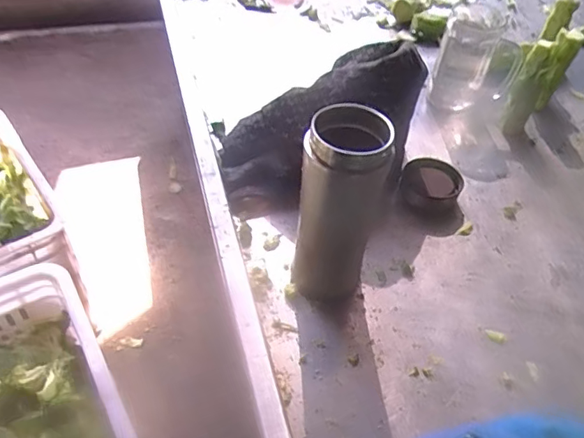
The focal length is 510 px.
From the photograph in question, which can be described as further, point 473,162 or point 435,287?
point 473,162

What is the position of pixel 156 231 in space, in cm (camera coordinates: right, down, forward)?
(-29.3, 2.8, 110.9)

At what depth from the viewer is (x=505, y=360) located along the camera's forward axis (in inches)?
18.68

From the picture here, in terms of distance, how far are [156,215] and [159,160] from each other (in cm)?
21.3

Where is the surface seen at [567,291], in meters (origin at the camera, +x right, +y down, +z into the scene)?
(0.293, 0.078, 0.534)

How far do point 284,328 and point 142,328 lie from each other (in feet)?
1.763

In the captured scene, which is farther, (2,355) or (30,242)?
(30,242)

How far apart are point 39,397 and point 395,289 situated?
439 millimetres

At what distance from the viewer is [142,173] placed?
4.162 ft

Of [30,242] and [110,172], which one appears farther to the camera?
[110,172]

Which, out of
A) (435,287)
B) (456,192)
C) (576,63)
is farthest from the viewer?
(576,63)

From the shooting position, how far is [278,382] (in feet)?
1.464

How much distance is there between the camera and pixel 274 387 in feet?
1.419

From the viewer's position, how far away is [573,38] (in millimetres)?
688

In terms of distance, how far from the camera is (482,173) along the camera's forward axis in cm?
66.5

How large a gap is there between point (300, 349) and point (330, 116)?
0.702 ft

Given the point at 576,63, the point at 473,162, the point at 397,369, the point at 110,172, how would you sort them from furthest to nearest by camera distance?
the point at 110,172, the point at 576,63, the point at 473,162, the point at 397,369

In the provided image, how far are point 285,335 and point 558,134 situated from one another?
20.30 inches

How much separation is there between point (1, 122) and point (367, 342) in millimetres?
785

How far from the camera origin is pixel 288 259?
54.5 centimetres

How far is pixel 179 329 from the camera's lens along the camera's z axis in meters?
0.942

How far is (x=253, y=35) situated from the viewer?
93.2cm

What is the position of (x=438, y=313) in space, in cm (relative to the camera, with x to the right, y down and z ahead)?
(14.7, 9.6, 50.7)
